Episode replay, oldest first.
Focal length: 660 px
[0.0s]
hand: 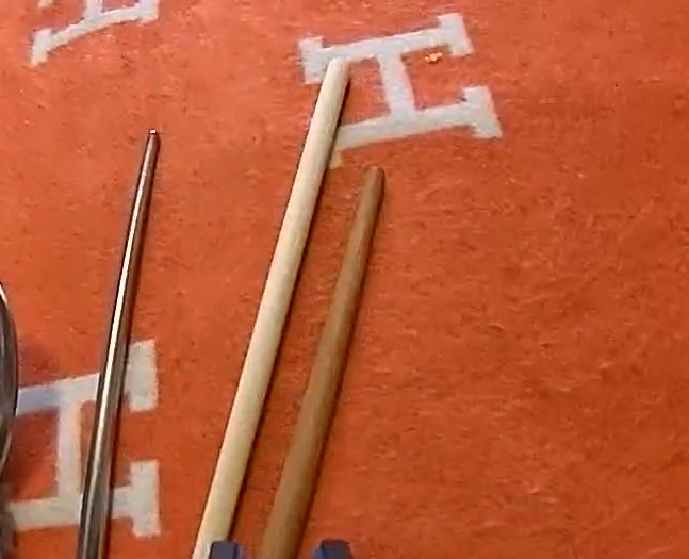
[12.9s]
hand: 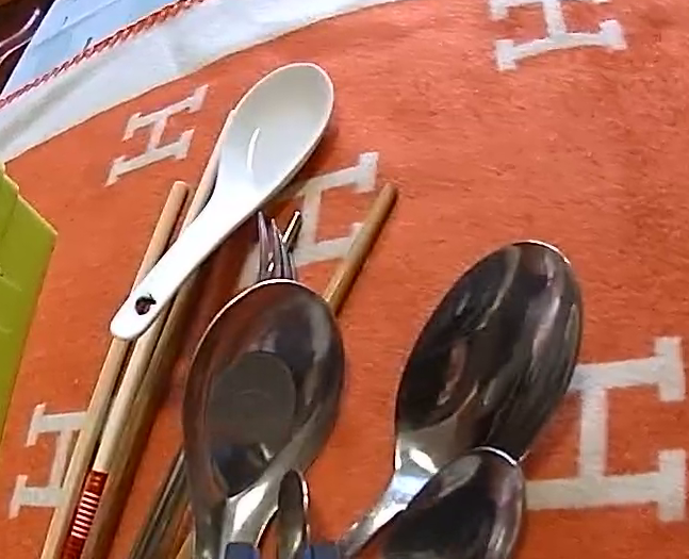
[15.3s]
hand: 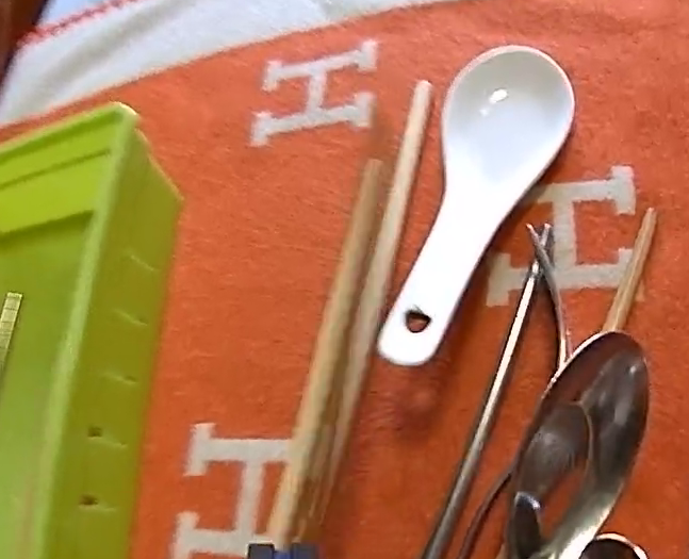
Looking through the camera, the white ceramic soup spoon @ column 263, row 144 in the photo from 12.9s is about 22.7 cm away.
